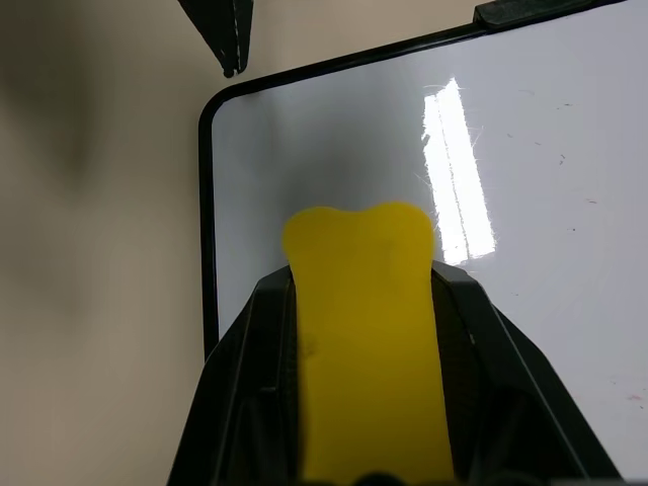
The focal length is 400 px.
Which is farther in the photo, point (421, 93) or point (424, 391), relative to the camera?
point (421, 93)

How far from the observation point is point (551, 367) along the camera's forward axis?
0.06m

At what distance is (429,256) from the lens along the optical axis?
86 mm

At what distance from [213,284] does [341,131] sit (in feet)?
0.20

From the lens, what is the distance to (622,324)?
9.8 cm

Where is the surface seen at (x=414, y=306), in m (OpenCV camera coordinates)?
(0.020, 0.013, 0.082)

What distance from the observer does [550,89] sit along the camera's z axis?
4.42 inches

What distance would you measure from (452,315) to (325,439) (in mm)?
32

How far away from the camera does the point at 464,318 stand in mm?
70

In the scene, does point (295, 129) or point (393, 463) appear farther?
point (295, 129)

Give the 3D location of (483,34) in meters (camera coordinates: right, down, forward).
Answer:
(0.049, -0.062, 0.118)

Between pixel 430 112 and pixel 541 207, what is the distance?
4.1cm

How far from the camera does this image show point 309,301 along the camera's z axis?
0.08 metres

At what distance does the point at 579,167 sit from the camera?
4.22 inches

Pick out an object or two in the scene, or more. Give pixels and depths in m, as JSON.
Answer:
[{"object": "eraser", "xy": [363, 333], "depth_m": 0.079}]

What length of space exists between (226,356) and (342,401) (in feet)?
0.08

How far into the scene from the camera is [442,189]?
11.3cm
